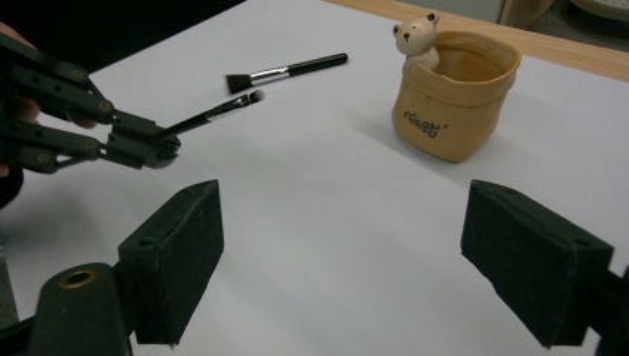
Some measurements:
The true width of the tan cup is 2.9 inches.
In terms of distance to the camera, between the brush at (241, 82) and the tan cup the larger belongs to the brush.
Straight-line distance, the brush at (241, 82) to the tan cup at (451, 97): 9.5 inches.
